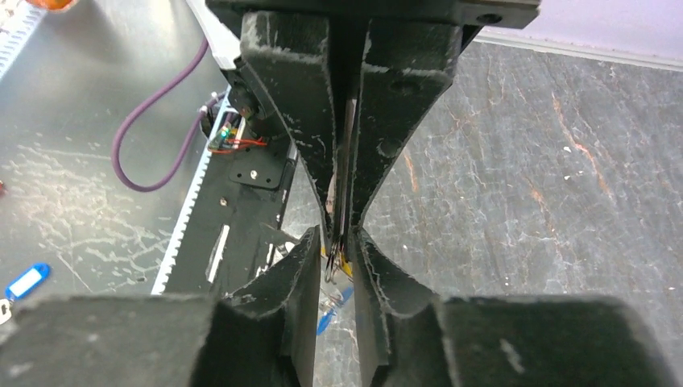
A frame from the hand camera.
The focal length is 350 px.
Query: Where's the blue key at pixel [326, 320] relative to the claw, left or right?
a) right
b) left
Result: b
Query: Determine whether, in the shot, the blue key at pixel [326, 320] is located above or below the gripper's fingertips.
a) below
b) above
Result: a
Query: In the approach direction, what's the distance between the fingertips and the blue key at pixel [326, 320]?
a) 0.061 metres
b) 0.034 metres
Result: a
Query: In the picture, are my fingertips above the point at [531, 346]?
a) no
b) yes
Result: b
